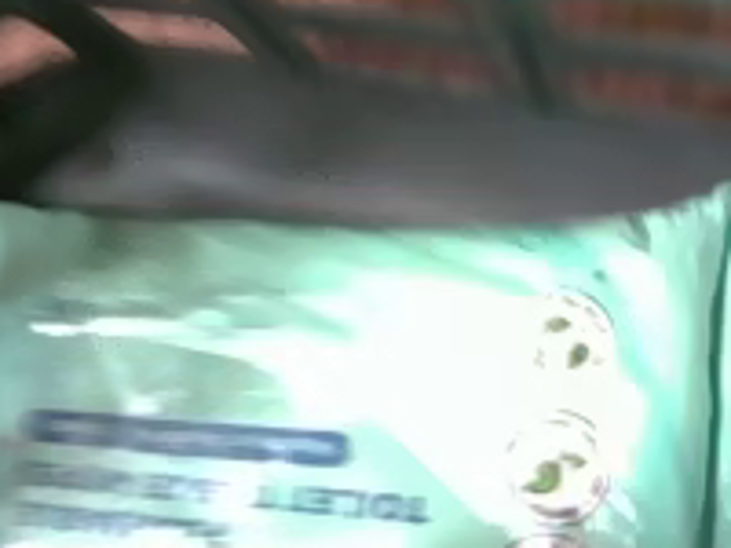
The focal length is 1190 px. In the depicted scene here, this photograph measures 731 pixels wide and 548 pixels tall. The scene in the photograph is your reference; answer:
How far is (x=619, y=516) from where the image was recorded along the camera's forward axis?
5.77 inches

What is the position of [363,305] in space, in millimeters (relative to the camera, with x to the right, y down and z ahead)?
(-1, 4, 161)

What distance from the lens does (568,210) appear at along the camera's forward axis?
0.556 feet

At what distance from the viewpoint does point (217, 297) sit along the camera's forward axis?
0.553 ft

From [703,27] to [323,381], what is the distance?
6.8 centimetres

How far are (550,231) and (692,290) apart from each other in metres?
0.02

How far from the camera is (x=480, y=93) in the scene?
0.16 meters

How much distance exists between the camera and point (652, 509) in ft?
0.48

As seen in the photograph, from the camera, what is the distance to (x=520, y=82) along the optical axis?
0.15 m

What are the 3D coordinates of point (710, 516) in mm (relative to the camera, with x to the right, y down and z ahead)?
(41, 29, 145)

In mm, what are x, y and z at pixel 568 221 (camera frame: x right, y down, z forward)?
(28, -7, 169)

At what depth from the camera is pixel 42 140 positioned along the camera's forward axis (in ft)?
0.65

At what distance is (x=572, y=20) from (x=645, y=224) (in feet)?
0.12

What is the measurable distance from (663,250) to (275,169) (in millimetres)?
62

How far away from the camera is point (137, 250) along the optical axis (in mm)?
178

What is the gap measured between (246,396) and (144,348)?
0.02 m

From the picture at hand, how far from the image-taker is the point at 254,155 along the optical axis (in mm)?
187

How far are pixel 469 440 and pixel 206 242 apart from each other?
5.0cm
